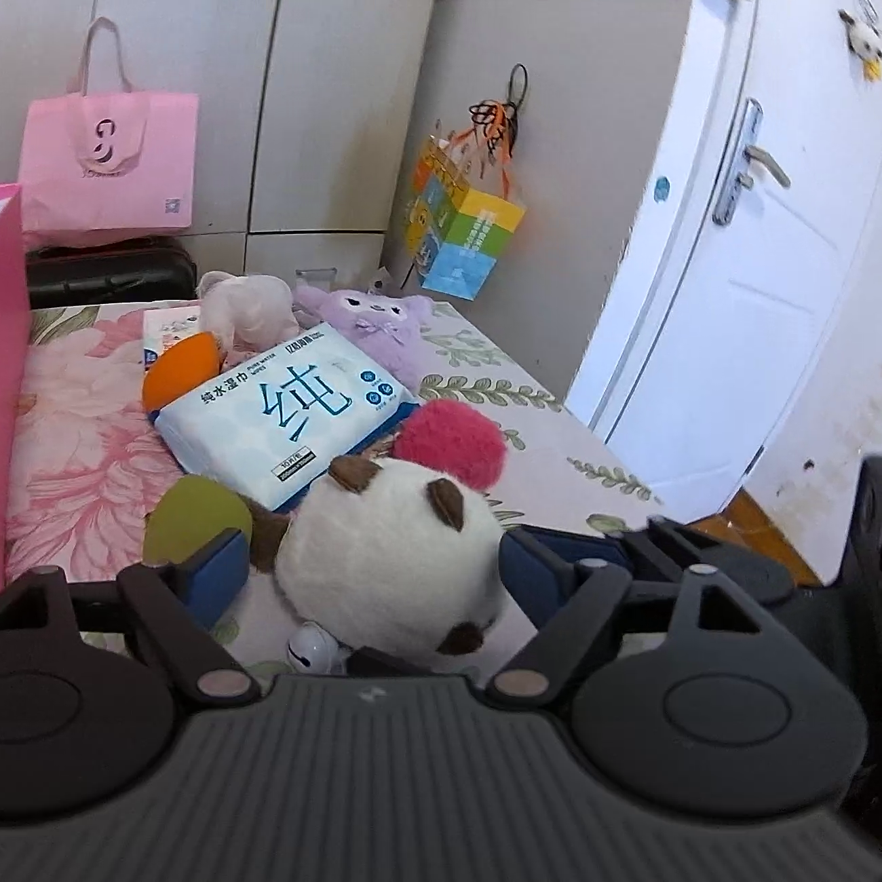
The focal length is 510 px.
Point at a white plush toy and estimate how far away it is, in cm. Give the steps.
Location: (245, 311)
Edge pixels: (201, 328), (288, 287)
Apparent span = √((288 − 201)² + (328 − 287)²) = 96 px
Physical span ≈ 6.0 cm
Distance from the camera = focal length × physical span ÷ apparent span = 510 × 6.0 ÷ 96 = 31.9 cm
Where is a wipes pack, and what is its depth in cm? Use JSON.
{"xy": [267, 424], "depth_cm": 23.7}
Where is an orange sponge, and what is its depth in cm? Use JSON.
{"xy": [192, 362], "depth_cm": 24.5}
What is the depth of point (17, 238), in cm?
25.0
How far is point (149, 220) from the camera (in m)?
0.73
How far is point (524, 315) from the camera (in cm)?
78.4
